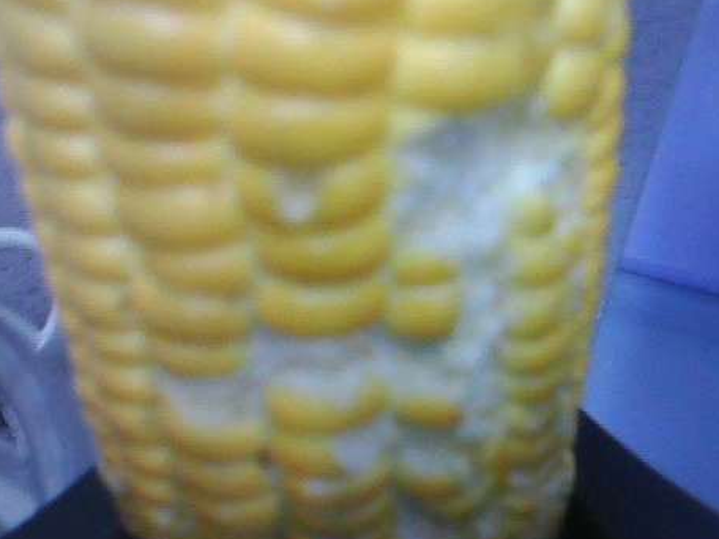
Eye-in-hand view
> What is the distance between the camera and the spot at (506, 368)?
7.2 cm
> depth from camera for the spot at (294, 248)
6.2 cm
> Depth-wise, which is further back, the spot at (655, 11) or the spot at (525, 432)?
the spot at (655, 11)
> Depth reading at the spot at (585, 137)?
6.7 cm
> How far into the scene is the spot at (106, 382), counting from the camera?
7.2 cm
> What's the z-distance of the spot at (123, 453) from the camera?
7.5 cm
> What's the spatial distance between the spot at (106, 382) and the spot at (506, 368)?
3.7 cm
